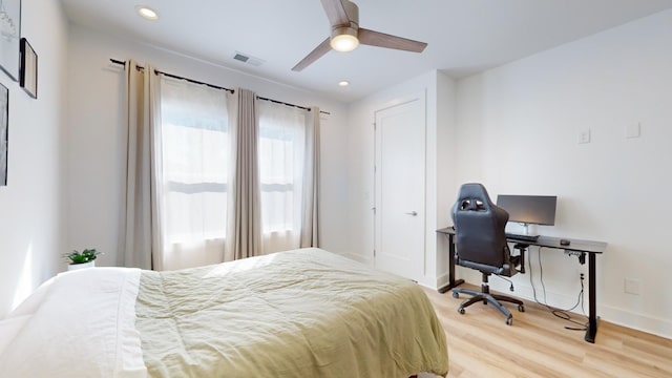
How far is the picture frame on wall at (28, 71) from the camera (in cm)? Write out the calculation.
Edge pixels: (28, 41), (28, 95)
Actual size ≈ 27.9 cm
Size in the image = 95 - 41 = 54 px
Focal length ≈ 260 px
Depth = focal length * actual size / size in the image = 260 * 27.9 / 54 = 134.3 cm
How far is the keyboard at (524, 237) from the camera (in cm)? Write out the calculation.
Edge pixels: (505, 235), (537, 239)
Actual size ≈ 31.2 cm
Size in the image = sqrt((537 - 505)^2 + (239 - 235)^2) = 32 px
Depth = focal length * actual size / size in the image = 260 * 31.2 / 32 = 253.5 cm
